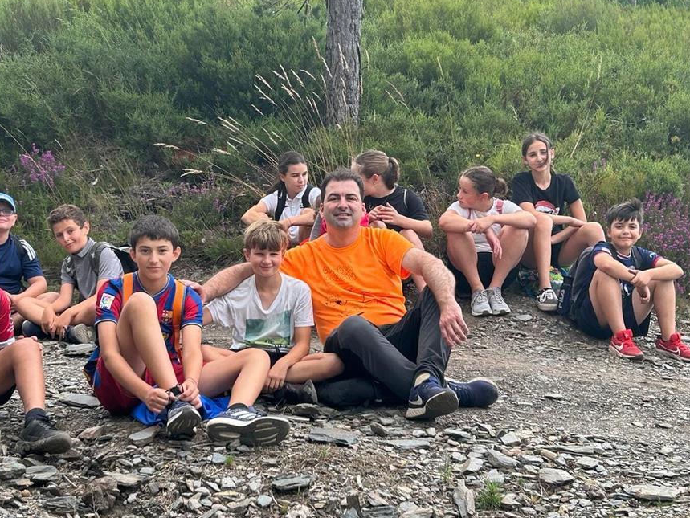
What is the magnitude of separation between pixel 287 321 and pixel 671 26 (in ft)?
45.0

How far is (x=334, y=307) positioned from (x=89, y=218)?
4.93m

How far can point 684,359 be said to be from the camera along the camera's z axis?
7217mm

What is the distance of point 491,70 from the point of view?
41.3 feet

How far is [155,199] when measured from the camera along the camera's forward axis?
401 inches

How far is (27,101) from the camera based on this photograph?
1112 centimetres

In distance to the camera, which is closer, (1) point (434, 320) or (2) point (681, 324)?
(1) point (434, 320)

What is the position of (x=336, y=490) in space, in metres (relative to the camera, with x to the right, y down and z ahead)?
(-0.04, 1.02, 4.21)

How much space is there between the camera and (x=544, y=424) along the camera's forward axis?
5441 mm

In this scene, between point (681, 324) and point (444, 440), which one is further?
point (681, 324)

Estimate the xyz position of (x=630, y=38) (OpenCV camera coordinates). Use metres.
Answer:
(4.67, -3.61, 15.72)

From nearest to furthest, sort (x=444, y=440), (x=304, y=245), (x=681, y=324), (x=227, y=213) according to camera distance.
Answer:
1. (x=444, y=440)
2. (x=304, y=245)
3. (x=681, y=324)
4. (x=227, y=213)

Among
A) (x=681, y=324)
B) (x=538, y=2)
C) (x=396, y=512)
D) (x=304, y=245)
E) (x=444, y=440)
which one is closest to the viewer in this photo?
(x=396, y=512)

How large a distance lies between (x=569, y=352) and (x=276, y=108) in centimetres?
525

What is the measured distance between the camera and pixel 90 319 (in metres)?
6.88

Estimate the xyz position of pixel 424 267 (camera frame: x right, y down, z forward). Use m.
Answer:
(0.44, 0.05, 5.33)

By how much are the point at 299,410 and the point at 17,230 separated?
5394 mm

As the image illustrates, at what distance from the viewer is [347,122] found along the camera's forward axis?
407 inches

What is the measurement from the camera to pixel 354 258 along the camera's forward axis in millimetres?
5758

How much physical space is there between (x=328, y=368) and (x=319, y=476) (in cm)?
114

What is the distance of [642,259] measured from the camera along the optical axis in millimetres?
7228

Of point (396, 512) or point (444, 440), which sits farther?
point (444, 440)

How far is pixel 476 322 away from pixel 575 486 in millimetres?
3306
